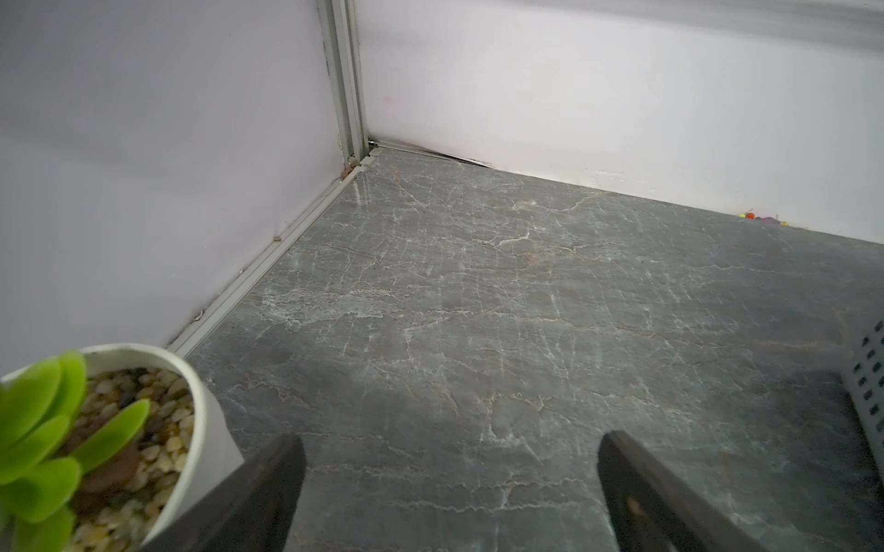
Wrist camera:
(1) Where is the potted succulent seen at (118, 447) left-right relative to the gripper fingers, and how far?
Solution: 9.7 centimetres to the left.
